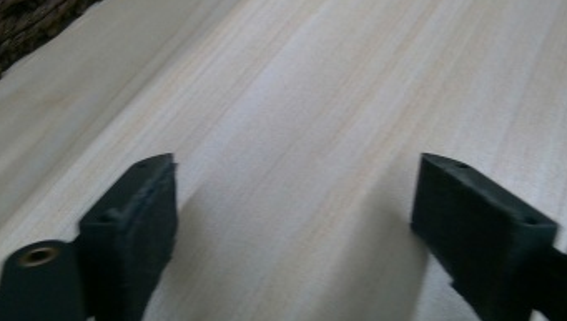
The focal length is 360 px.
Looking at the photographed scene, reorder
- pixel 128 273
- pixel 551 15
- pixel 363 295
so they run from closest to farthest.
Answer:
pixel 128 273, pixel 363 295, pixel 551 15

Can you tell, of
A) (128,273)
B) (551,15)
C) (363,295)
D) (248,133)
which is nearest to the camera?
(128,273)

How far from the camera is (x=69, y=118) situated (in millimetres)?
120

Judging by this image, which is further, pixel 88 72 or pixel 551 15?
pixel 551 15

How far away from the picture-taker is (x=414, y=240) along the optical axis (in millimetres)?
107

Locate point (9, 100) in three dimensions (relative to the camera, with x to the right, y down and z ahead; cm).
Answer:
(-9.7, -2.1, 12.2)

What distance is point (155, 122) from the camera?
12.0 cm

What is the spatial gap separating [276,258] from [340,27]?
3.65 inches

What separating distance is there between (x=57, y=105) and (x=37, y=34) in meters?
0.031

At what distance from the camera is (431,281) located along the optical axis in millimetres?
103

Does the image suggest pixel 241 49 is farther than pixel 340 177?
Yes

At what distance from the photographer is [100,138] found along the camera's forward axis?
0.117 metres

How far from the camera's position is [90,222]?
0.060 metres

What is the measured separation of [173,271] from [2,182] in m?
0.063

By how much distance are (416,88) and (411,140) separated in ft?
0.071

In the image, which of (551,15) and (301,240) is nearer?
(301,240)

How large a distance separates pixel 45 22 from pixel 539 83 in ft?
0.598

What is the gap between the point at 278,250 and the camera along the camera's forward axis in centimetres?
10.4

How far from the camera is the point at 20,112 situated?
0.393 feet

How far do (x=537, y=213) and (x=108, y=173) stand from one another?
111 millimetres

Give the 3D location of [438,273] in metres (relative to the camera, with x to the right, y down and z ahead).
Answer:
(0.043, 0.032, 0.104)

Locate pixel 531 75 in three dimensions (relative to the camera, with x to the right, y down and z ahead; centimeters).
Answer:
(9.0, -3.1, 13.5)

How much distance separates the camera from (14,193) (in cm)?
10.7
